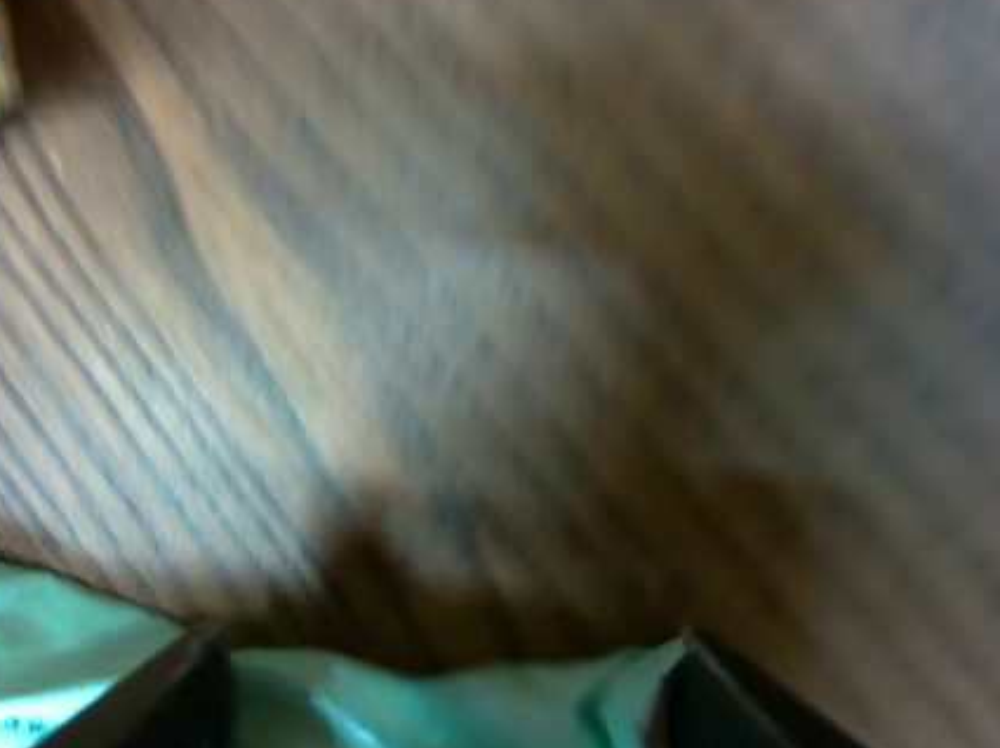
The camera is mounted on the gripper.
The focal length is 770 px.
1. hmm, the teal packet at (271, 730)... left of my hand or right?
The teal packet at (271, 730)? left.
